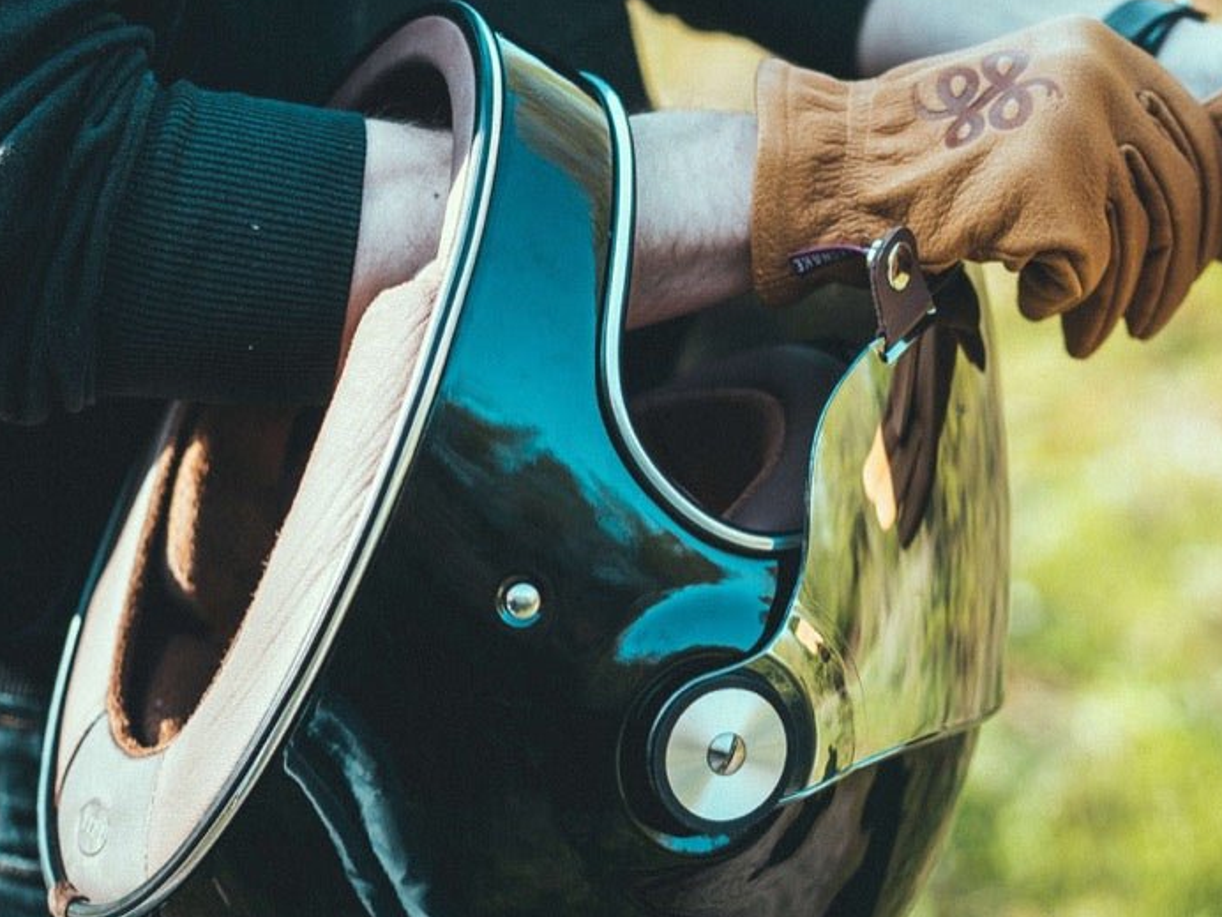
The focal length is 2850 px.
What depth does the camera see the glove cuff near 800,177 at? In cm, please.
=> 95.3
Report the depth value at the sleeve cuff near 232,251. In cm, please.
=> 90.2
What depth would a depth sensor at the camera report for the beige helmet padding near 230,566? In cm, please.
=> 99.1
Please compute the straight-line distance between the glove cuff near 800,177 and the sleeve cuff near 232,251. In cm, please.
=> 18.8
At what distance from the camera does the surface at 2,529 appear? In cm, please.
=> 102.5
